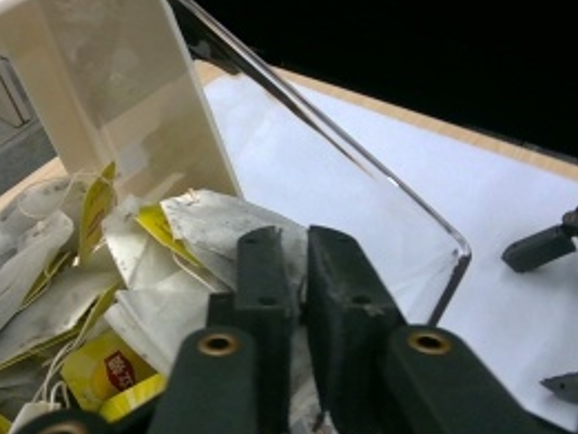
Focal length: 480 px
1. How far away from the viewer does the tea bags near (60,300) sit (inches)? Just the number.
4.7
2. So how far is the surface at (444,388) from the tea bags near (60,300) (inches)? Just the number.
3.8
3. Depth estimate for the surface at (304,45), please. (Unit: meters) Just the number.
1.088
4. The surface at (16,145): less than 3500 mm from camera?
Yes.
